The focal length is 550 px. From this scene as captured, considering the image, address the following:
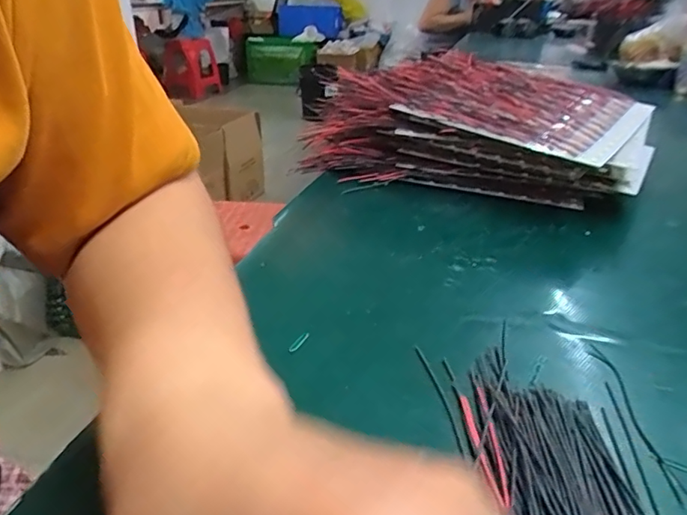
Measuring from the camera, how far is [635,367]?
1.049 feet

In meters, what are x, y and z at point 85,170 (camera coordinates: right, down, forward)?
(-0.107, -0.036, 0.225)

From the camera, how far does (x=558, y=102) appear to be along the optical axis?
0.61m

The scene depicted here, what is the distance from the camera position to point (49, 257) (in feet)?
0.83

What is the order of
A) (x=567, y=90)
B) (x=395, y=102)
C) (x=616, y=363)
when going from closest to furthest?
1. (x=616, y=363)
2. (x=395, y=102)
3. (x=567, y=90)

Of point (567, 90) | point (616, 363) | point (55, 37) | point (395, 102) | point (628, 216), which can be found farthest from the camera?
point (567, 90)

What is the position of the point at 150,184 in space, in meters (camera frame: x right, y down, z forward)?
(-0.092, -0.035, 0.260)

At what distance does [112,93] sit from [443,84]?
50.0 centimetres

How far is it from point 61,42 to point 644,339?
0.35m

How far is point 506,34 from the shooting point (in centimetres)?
231.9

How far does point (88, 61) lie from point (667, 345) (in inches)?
13.80

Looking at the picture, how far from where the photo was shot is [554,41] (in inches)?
89.38

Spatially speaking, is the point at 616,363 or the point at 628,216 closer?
the point at 616,363

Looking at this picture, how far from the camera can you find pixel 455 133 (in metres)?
0.55

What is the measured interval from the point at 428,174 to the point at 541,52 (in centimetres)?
208.1

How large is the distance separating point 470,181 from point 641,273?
0.21 metres

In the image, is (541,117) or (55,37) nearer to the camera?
(55,37)

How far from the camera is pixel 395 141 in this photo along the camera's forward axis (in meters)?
0.61

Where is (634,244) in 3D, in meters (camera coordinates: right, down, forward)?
(0.249, -0.011, 0.467)

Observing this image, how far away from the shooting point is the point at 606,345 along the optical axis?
334mm

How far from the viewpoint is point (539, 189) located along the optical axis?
56.1cm

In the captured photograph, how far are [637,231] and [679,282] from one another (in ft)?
0.28
